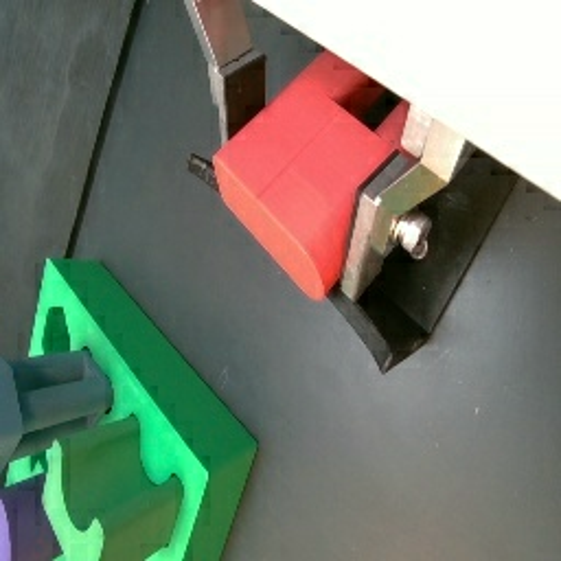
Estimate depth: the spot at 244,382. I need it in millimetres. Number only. 246
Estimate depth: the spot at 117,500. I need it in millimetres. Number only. 204
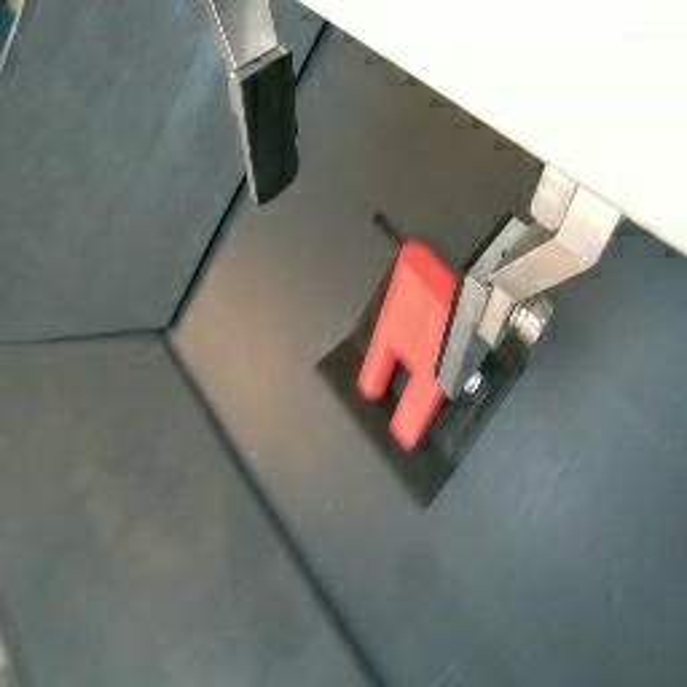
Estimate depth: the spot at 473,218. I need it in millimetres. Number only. 329
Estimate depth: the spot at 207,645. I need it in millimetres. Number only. 336
